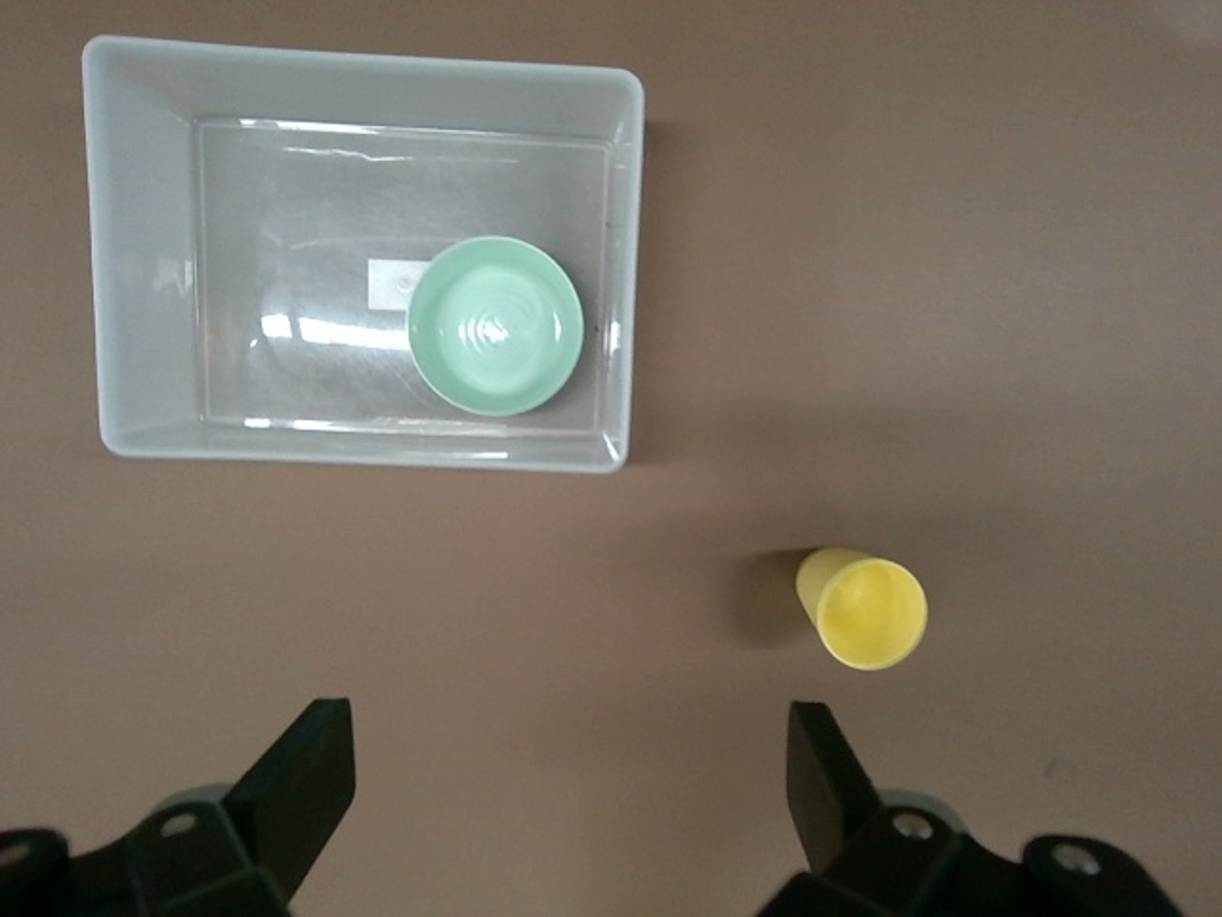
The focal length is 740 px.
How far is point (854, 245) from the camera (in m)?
0.549
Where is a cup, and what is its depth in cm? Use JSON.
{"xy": [867, 610], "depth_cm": 54.4}
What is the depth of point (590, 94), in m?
0.455
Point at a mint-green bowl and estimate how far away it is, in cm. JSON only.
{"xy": [493, 316], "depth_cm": 54.3}
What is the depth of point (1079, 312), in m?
0.566
